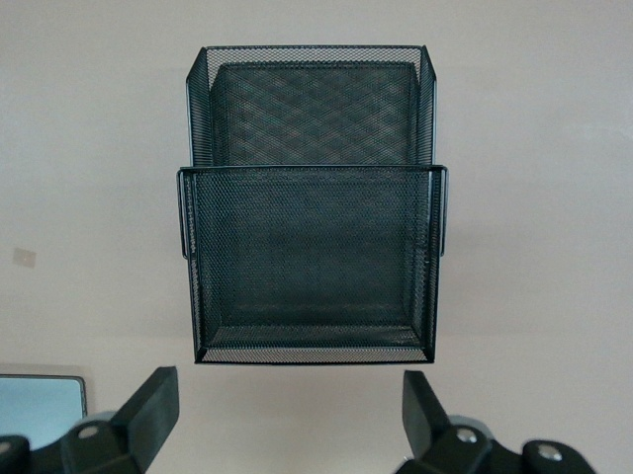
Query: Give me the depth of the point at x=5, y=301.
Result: Roughly 53.9 cm
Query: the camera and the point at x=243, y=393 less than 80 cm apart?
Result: Yes
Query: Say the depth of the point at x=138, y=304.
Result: Roughly 53.9 cm
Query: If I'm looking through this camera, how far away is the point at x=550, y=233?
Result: Roughly 52.1 cm
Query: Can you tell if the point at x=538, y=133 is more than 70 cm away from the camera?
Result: No
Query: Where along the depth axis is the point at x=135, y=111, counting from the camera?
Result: Roughly 49.6 cm
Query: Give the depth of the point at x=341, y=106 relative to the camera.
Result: Roughly 49.3 cm
